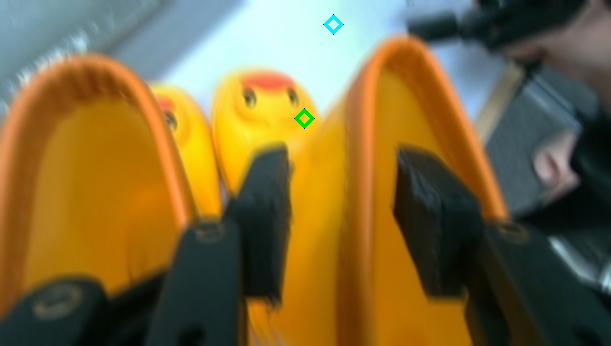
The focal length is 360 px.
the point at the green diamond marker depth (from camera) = 0.24 m
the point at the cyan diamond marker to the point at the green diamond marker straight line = 0.13 m
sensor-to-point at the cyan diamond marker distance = 0.32 m
